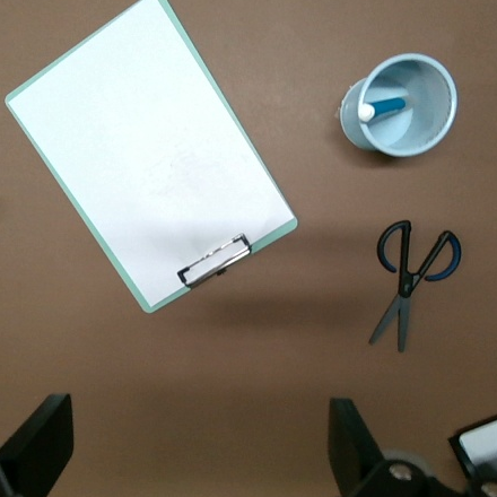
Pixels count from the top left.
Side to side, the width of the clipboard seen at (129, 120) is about 8.7 inches.
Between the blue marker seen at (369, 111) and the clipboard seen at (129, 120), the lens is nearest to the blue marker.
